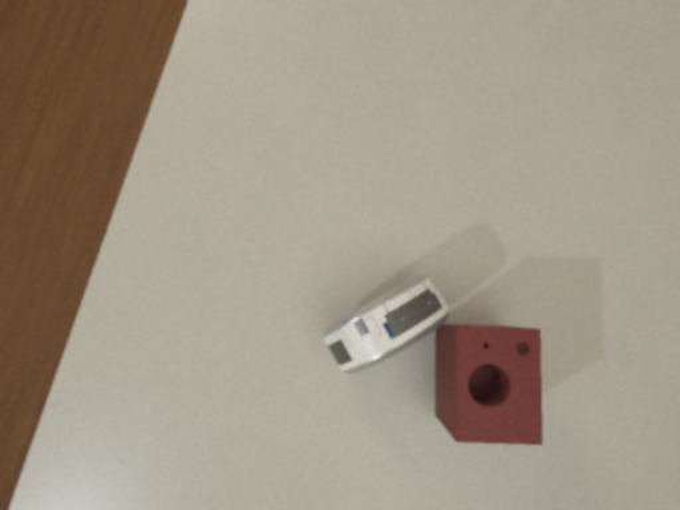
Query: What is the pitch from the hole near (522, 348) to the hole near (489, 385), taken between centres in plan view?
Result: Approximately 1.2 inches
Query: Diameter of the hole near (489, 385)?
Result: Approximately 1.0 inches
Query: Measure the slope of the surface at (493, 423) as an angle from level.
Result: Approximately 0°
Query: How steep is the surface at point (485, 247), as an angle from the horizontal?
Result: Approximately 0°
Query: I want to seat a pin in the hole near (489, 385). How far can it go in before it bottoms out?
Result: Approximately 1.4 inches
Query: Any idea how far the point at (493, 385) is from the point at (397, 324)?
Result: Approximately 3.5 inches
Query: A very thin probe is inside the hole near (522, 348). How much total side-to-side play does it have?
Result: Approximately 0.3 inches
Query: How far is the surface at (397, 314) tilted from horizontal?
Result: Approximately 10°
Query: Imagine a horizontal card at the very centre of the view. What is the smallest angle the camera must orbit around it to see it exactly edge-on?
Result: Approximately 84°
